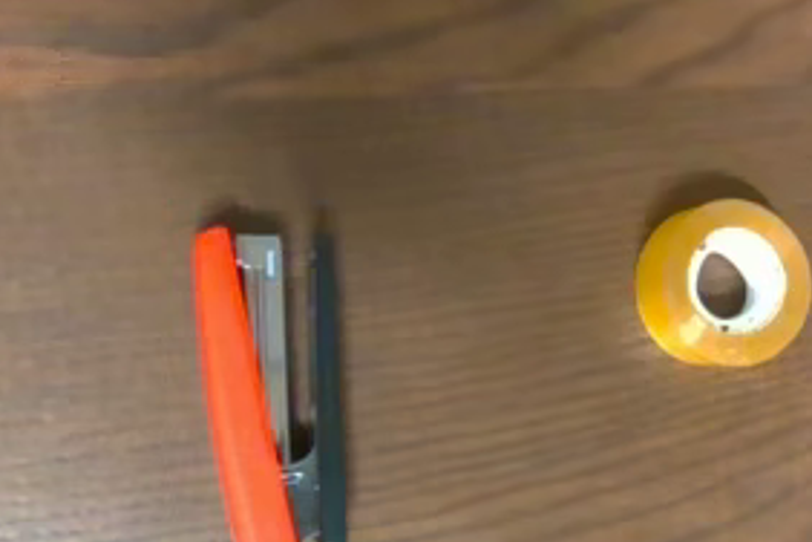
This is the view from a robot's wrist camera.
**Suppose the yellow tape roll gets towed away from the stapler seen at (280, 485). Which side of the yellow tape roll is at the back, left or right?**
left

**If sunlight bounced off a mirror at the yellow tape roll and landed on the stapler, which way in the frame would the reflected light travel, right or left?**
left

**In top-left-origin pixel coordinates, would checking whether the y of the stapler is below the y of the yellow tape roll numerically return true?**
no

